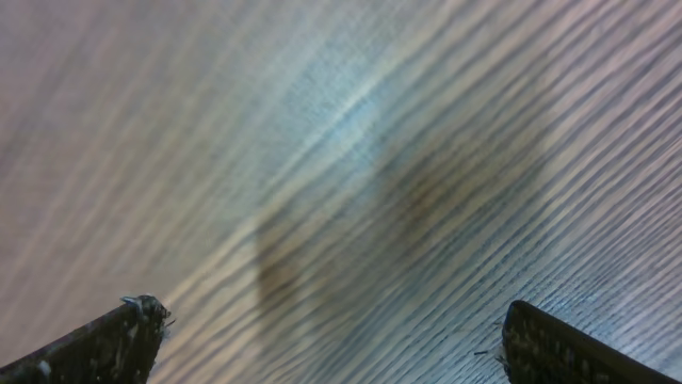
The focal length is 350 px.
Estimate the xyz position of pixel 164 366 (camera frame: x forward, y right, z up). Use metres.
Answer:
(0.176, -0.089, -0.090)

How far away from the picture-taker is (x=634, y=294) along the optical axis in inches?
5.35

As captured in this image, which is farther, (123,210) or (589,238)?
(123,210)

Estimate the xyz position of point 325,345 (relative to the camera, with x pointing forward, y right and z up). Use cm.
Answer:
(16.0, -0.6, -7.2)

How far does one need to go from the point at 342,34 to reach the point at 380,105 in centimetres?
3.4

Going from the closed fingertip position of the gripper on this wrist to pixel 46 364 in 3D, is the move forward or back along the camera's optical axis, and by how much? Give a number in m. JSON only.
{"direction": "back", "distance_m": 0.034}

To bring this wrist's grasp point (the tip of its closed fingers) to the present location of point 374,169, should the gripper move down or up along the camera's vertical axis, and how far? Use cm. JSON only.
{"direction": "up", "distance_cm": 4.4}

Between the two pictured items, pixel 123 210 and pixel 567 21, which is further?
pixel 123 210

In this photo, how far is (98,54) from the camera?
6.63 inches

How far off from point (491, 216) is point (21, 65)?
9.50 inches

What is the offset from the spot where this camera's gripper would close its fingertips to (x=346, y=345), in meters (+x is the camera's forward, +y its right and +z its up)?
(0.063, 0.004, -0.036)

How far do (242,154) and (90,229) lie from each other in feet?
0.31

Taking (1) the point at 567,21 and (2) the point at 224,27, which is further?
(2) the point at 224,27

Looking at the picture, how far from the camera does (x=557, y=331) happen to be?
74mm

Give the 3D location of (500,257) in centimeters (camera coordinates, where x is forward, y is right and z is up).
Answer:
(14.4, 6.8, -2.8)

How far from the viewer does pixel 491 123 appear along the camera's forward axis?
0.459 ft

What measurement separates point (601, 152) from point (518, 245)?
4.8 cm

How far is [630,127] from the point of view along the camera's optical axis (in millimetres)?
131

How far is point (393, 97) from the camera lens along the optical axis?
0.478 feet

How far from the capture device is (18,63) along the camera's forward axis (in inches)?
6.98

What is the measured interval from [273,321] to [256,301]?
1.3 cm

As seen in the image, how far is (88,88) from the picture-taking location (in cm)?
17.1

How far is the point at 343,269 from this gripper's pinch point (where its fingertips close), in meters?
0.06

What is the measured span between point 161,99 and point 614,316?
0.22 m

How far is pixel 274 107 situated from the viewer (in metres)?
0.15
